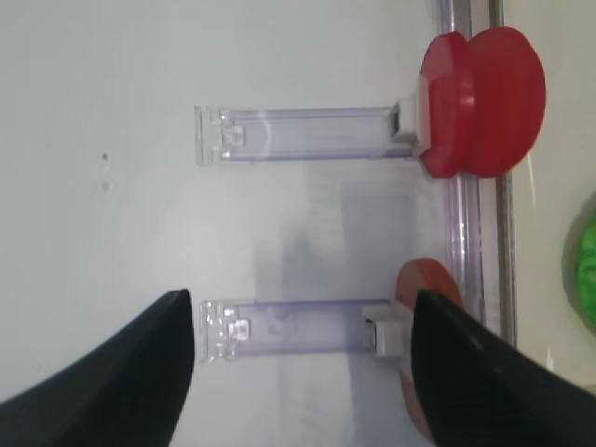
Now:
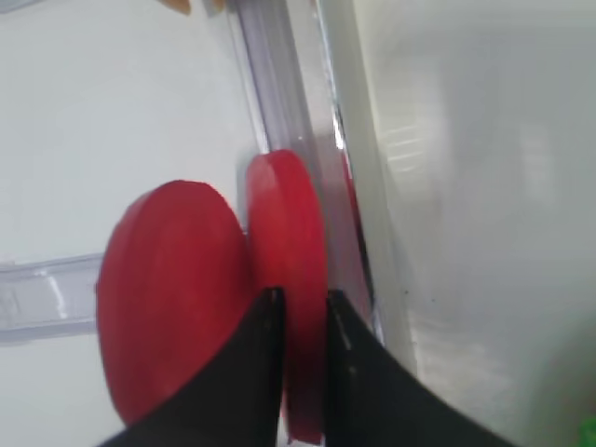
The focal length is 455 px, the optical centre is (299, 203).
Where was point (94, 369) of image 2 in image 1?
[294, 188]
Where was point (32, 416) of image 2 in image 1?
[231, 223]
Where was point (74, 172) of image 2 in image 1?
[315, 58]
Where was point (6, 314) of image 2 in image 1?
[235, 144]
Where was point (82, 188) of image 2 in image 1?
[317, 68]
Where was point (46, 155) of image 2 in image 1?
[297, 45]
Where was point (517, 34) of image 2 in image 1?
[566, 31]
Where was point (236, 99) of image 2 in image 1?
[426, 33]
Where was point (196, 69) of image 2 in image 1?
[406, 14]
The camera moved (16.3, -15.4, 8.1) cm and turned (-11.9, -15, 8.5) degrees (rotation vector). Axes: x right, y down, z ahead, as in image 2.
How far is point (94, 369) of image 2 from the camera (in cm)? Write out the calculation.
In image 1: (294, 188)
Lens distortion: small
Corrected for the turn = (294, 188) rotated by (11.9, 15, -8.5) degrees = (408, 81)
Disparity in x = 408 − 94 = 314 px
Pixels from centre = 408 − 299 = 109 px
Depth = (focal length × move right − pixels from centre × move ahead) ÷ disparity = (455 × 16.3 − 109 × 8.1) ÷ 314 = (7416.5 − 882.9) ÷ 314 = 6533.6 ÷ 314 = 20.8 cm
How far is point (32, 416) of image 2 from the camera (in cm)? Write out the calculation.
In image 1: (231, 223)
Lens distortion: small
Corrected for the turn = (231, 223) rotated by (11.9, 15, -8.5) degrees = (347, 129)
Disparity in x = 347 − 32 = 315 px
Pixels from centre = 347 − 299 = 48 px
Depth = (focal length × move right − pixels from centre × move ahead) ÷ disparity = (455 × 16.3 − 48 × 8.1) ÷ 315 = (7416.5 − 388.8) ÷ 315 = 7027.7 ÷ 315 = 22.3 cm
